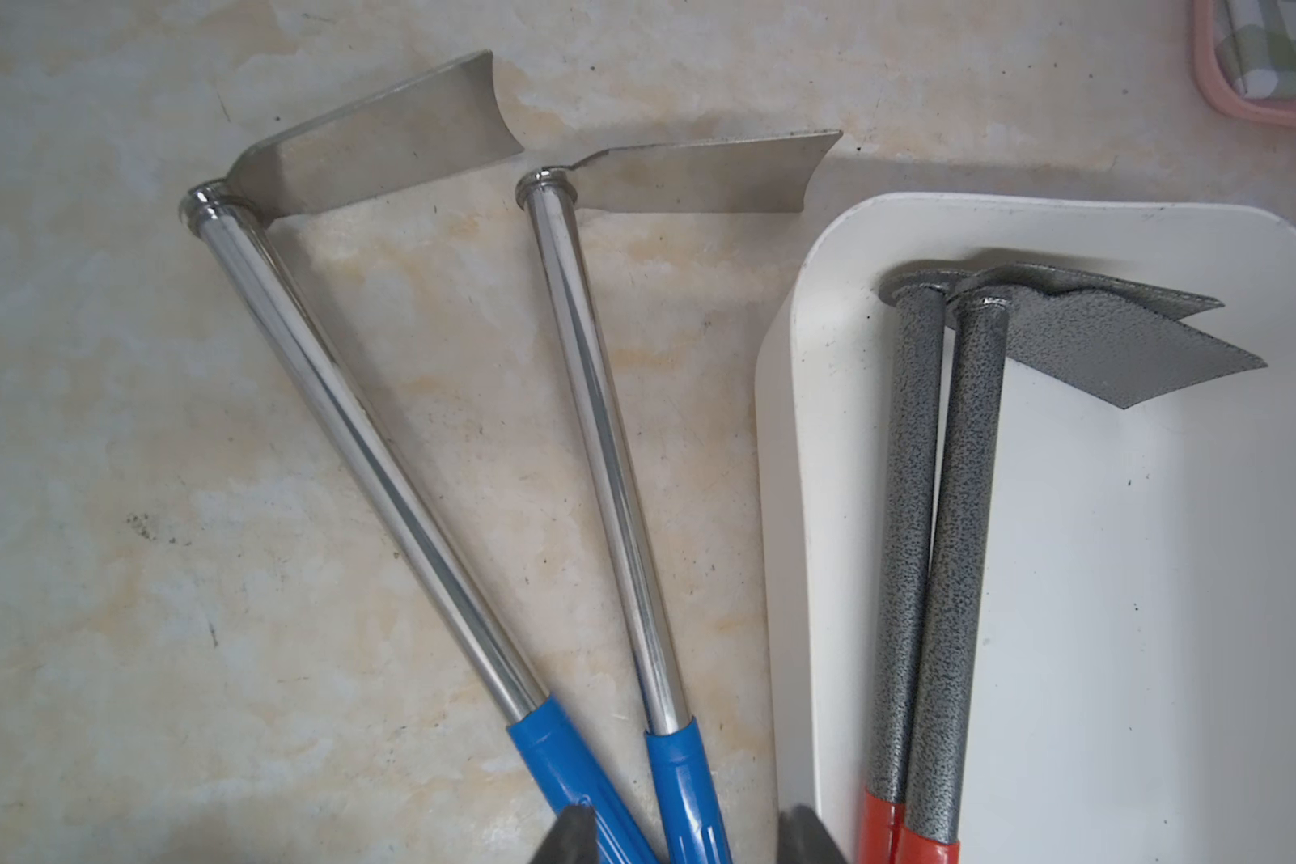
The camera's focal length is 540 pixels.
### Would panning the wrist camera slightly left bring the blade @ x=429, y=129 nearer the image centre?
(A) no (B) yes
(B)

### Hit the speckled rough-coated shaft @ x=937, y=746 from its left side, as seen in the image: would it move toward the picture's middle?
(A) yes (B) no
(B)

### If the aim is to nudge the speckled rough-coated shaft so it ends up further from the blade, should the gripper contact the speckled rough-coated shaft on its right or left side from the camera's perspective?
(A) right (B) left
(B)

